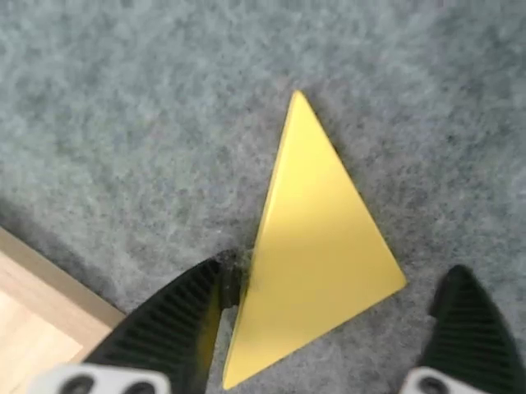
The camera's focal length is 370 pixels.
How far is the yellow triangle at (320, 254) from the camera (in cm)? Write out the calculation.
Actual span ~ 4.8 cm
Endpoints: (256, 239), (403, 275)
Span in the image = sqrt((403 - 256)**2 + (275 - 239)**2) = 151 px
Distance from the camera = focal length * actual span / span in the image = 370 * 4.8 / 151 = 11.8 cm
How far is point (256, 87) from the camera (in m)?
0.10
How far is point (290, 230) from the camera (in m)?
0.11
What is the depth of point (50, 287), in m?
0.10
